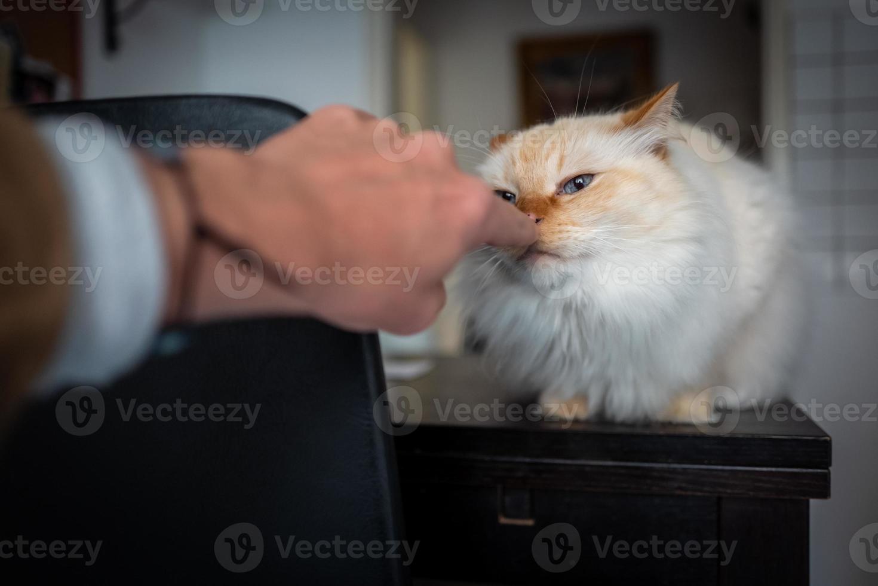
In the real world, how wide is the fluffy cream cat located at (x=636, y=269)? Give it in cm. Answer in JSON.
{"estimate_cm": 24.3}
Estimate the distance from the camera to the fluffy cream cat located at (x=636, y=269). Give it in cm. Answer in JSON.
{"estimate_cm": 59.2}
